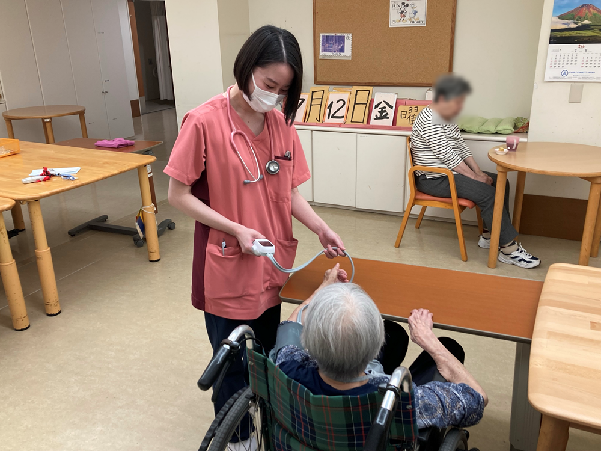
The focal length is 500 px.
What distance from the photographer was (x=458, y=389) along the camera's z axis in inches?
48.8

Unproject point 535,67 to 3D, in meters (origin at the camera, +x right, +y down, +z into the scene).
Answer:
(1.70, -1.15, 3.63)

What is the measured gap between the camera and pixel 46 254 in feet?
9.11

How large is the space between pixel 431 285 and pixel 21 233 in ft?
12.1

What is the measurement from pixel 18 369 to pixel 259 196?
1.69m

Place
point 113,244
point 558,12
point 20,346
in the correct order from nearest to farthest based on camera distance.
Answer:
point 20,346, point 558,12, point 113,244

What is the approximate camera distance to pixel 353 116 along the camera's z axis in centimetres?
436

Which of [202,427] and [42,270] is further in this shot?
[42,270]

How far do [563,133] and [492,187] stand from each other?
718 mm

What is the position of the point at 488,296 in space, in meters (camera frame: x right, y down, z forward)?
(0.61, 0.23, 1.64)

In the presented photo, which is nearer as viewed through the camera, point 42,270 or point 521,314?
point 521,314

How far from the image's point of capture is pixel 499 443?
1887 millimetres

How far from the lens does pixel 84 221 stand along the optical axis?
4367 millimetres

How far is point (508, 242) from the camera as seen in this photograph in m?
3.32

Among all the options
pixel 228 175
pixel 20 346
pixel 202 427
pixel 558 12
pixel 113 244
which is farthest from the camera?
pixel 113 244

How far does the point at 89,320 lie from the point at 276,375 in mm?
2021

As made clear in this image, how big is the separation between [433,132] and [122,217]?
3056mm

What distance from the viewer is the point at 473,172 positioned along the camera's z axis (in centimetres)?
345

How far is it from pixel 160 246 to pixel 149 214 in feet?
1.46

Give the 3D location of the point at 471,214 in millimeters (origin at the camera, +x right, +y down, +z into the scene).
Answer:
(1370, -89, 4020)

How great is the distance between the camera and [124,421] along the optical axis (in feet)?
6.77

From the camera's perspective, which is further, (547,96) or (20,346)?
(547,96)

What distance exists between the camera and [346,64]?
4.52m
